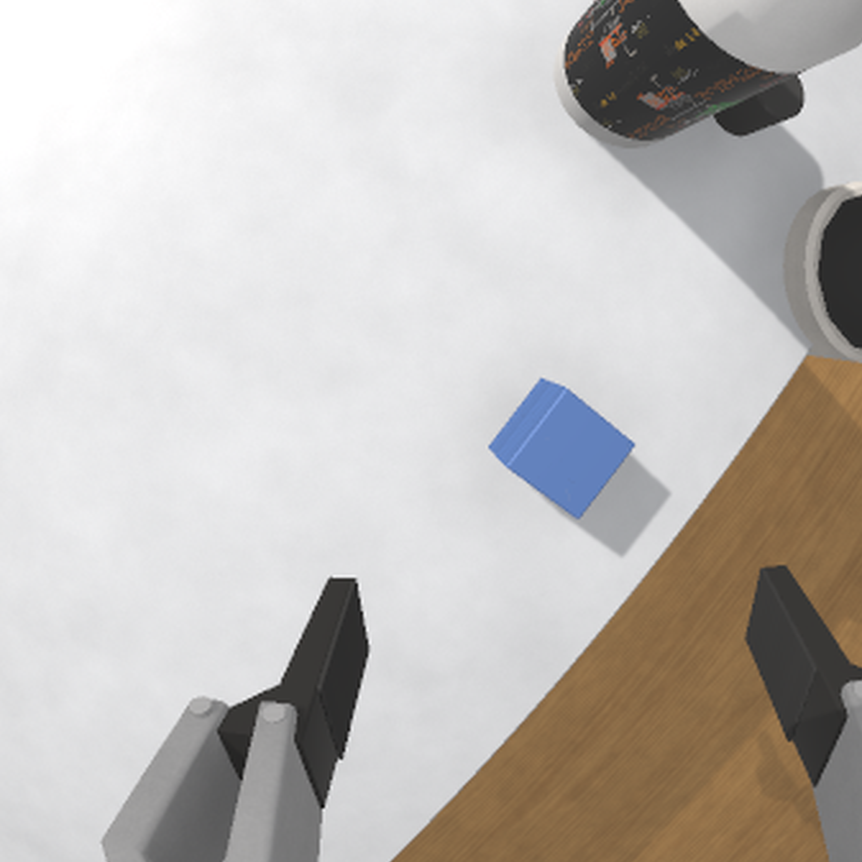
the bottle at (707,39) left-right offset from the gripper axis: right: 4.2 cm
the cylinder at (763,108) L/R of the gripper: right
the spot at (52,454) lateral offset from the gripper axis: left: 20.3 cm
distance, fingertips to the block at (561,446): 9.4 cm
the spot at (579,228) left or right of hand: right
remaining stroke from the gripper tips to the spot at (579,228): 15.1 cm
